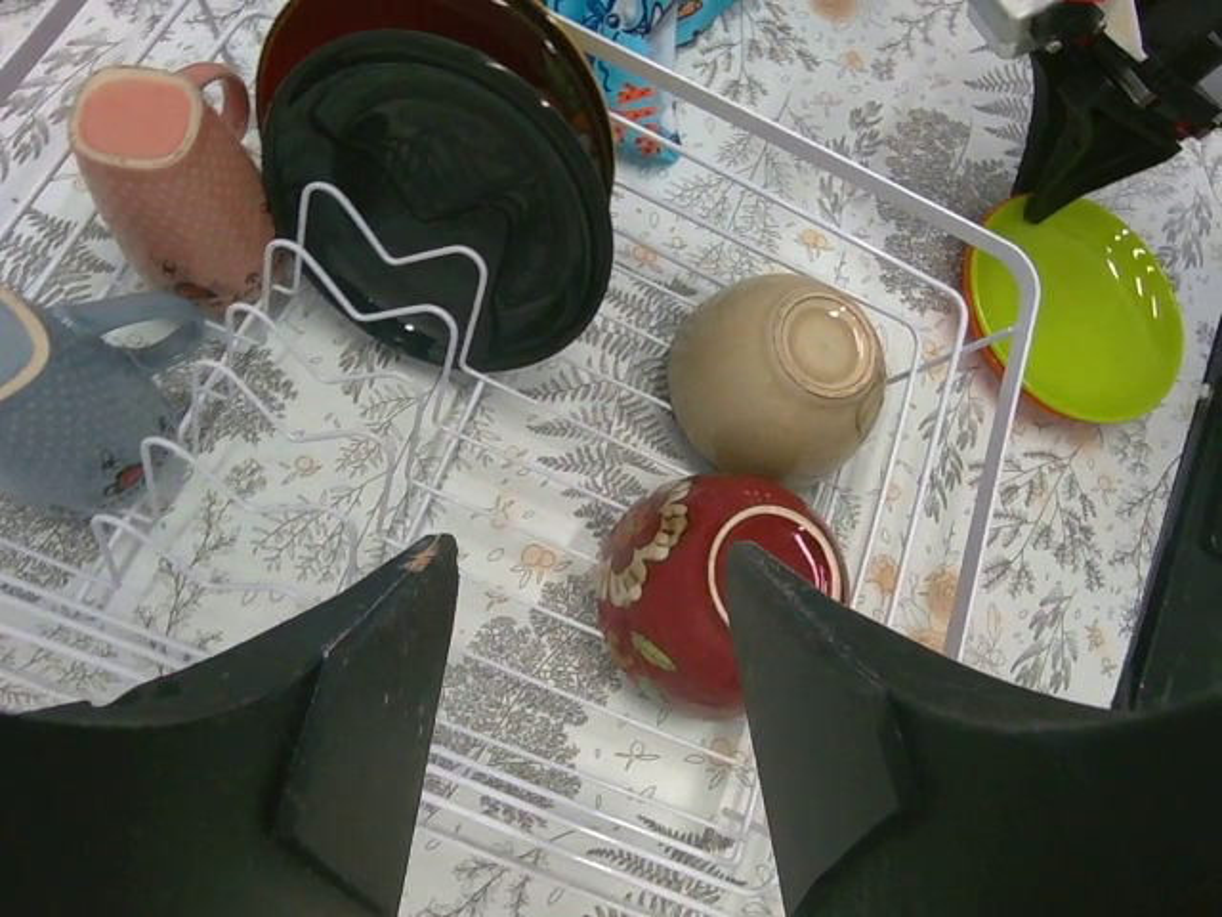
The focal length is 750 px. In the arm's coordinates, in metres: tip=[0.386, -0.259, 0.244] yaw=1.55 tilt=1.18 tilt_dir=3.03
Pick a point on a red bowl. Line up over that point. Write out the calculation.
Red bowl: at (659, 574)
Going straight down, the gripper lands at: (495, 636)
Gap right in the picture: about 0.060 m
Gap up in the picture: about 0.020 m
Picture right, in the arm's axes = (cos(yaw), sin(yaw)) = (cos(1.55), sin(1.55)) = (0.021, 1.000)
Picture up, in the arm's axes = (-sin(yaw), cos(yaw)) = (-1.000, 0.021)
Move = gap right * picture right + gap up * picture up = 0.060 * (0.021, 1.000) + 0.020 * (-1.000, 0.021) = (-0.019, 0.060) m
Target = tip + move = (0.386, -0.259) + (-0.019, 0.060) = (0.367, -0.199) m
Distance to move = sqrt((-0.019)^2 + 0.060^2) = 0.063 m
Already lined up (within 0.02 m)? 0.063 >= 0.02, so no
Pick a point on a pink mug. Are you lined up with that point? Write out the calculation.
Pink mug: at (167, 167)
Going straight down, the gripper lands at: (495, 636)
Gap right in the picture: about -0.134 m
Gap up in the picture: about 0.150 m
Picture right, in the arm's axes = (cos(yaw), sin(yaw)) = (cos(1.55), sin(1.55)) = (0.021, 1.000)
Picture up, in the arm's axes = (-sin(yaw), cos(yaw)) = (-1.000, 0.021)
Move = gap right * picture right + gap up * picture up = -0.134 * (0.021, 1.000) + 0.150 * (-1.000, 0.021) = (-0.153, -0.131) m
Target = tip + move = (0.386, -0.259) + (-0.153, -0.131) = (0.233, -0.390) m
Distance to move = sqrt((-0.153)^2 + (-0.131)^2) = 0.201 m
Lined up (within 0.02 m)? 0.201 >= 0.02, so no
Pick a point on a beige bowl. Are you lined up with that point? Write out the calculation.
Beige bowl: at (778, 371)
Going straight down, the gripper lands at: (495, 636)
Gap right in the picture: about 0.114 m
Gap up in the picture: about 0.111 m
Picture right, in the arm's axes = (cos(yaw), sin(yaw)) = (cos(1.55), sin(1.55)) = (0.021, 1.000)
Picture up, in the arm's axes = (-sin(yaw), cos(yaw)) = (-1.000, 0.021)
Move = gap right * picture right + gap up * picture up = 0.114 * (0.021, 1.000) + 0.111 * (-1.000, 0.021) = (-0.109, 0.116) m
Target = tip + move = (0.386, -0.259) + (-0.109, 0.116) = (0.277, -0.143) m
Distance to move = sqrt((-0.109)^2 + 0.116^2) = 0.159 m
Lined up (within 0.02 m)? 0.159 >= 0.02, so no
